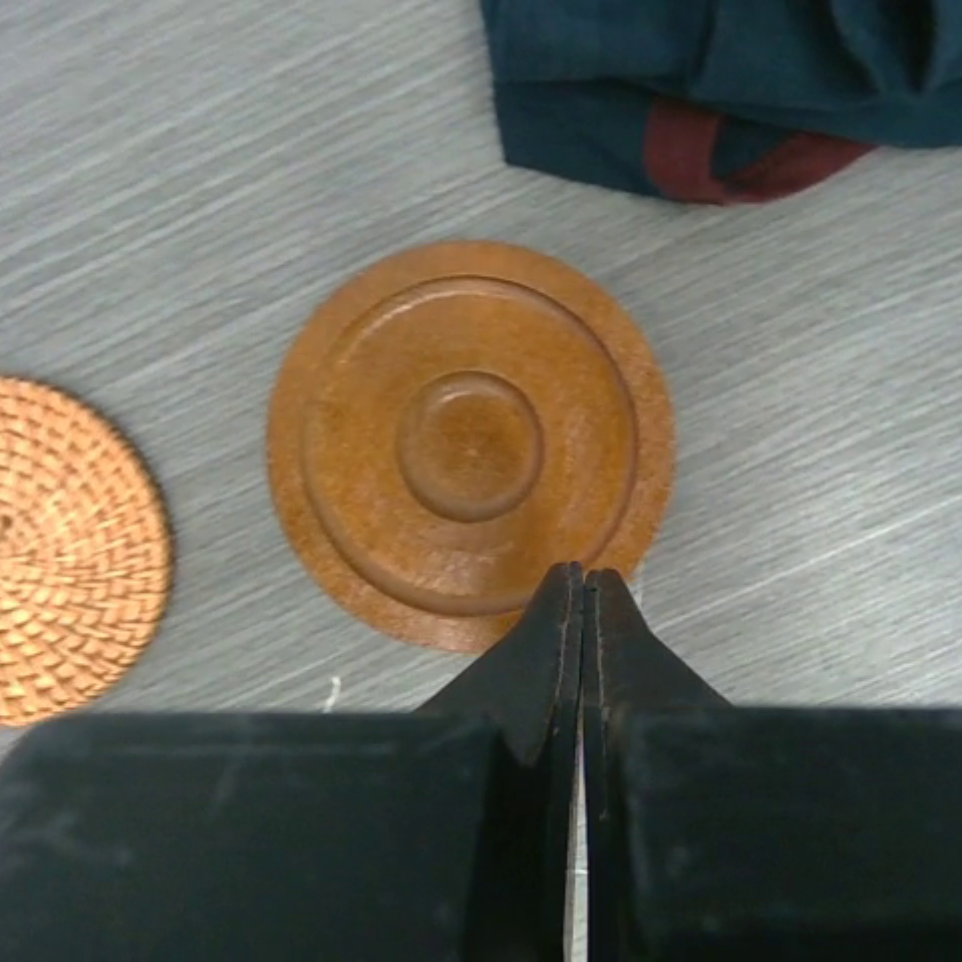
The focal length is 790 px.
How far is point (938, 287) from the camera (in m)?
0.21
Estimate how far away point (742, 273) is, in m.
0.22
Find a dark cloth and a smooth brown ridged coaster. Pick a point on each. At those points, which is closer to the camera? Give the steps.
Dark cloth: pixel (718, 101), depth ≈ 16.9 cm
Smooth brown ridged coaster: pixel (469, 431), depth ≈ 21.1 cm
Depths: 16.9 < 21.1
Closer to the camera: dark cloth
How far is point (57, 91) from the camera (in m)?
0.22
